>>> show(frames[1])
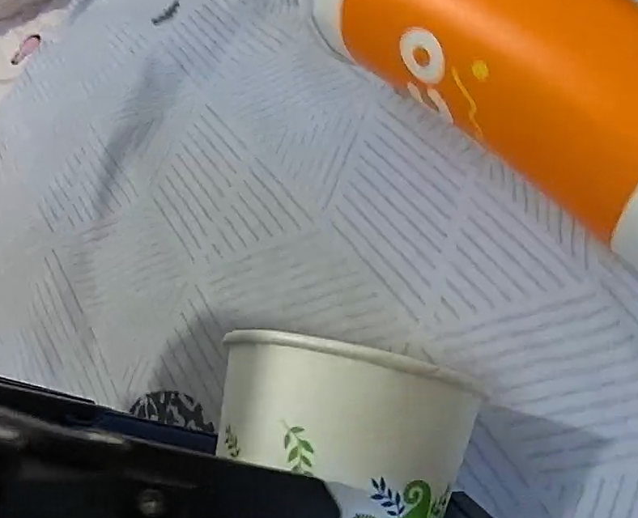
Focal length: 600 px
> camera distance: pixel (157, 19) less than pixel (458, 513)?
No
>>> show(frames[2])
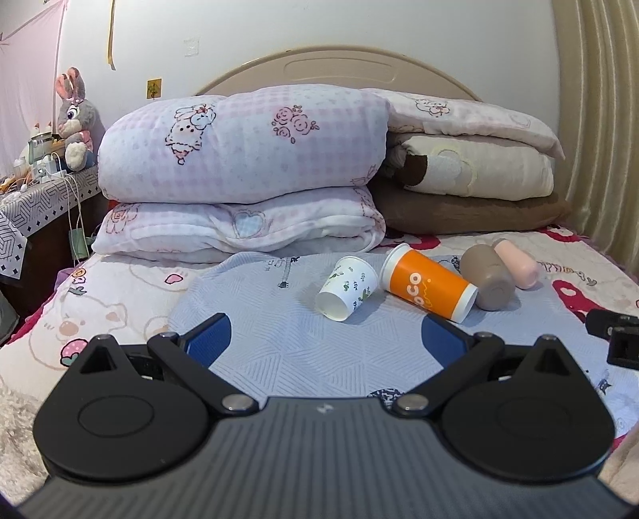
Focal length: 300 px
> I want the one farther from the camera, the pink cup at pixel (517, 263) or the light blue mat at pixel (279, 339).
pink cup
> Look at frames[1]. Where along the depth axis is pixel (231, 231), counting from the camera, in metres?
0.244
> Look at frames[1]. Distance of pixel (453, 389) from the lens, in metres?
0.116
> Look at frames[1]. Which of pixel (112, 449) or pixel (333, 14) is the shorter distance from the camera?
pixel (112, 449)
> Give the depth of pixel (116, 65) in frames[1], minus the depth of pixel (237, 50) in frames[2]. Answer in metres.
-0.595
